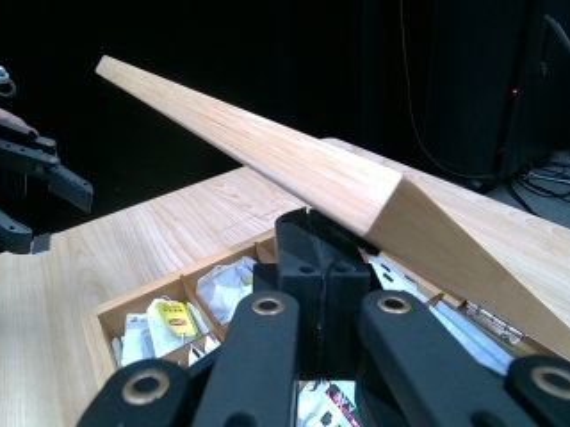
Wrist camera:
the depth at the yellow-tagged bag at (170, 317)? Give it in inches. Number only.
11.1
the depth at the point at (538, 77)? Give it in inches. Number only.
59.7
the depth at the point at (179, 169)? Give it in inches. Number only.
48.2
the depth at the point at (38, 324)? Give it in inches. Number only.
15.0
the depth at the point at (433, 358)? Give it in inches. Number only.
2.3
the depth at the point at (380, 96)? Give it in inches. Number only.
63.6
